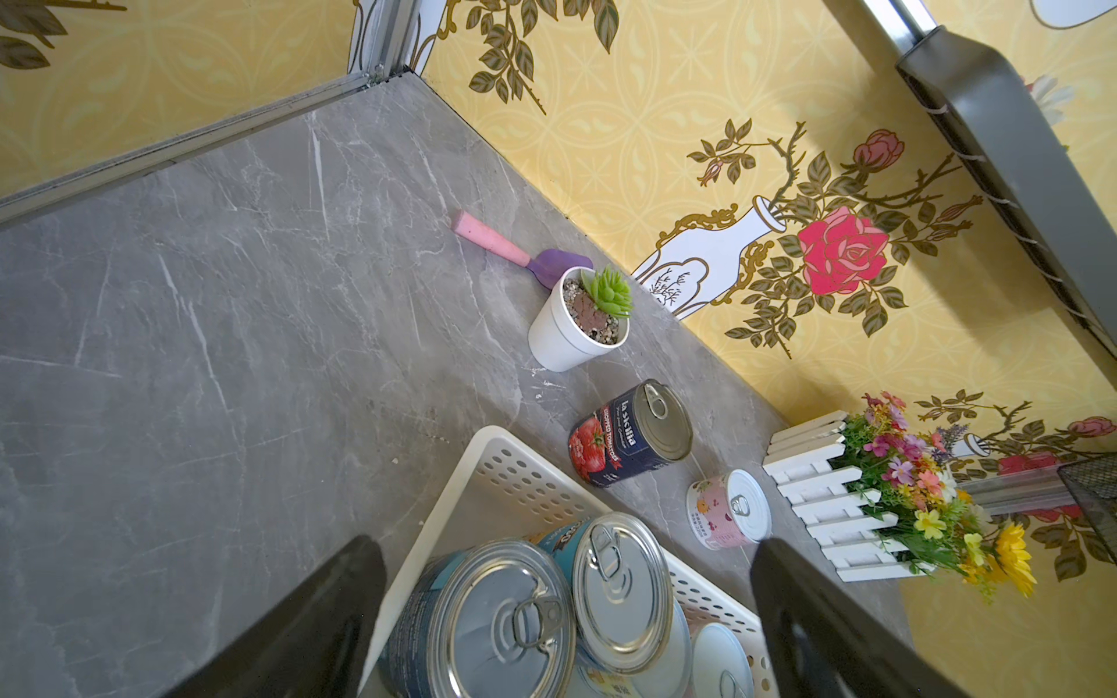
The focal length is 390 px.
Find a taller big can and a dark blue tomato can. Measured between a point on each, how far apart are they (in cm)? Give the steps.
Taller big can: pixel (623, 583), depth ≈ 25.9 cm
Dark blue tomato can: pixel (628, 435), depth ≈ 35.0 cm
Difference across the image ≈ 7.4 cm
Depth difference = 35.0 - 25.9 = 9.1 cm
Total distance = √(difference across the image² + depth difference²) = √(7.4² + 9.1²) = 11.7 cm
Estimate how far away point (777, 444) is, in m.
0.64
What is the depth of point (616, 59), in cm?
48.5
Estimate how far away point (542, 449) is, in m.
0.40
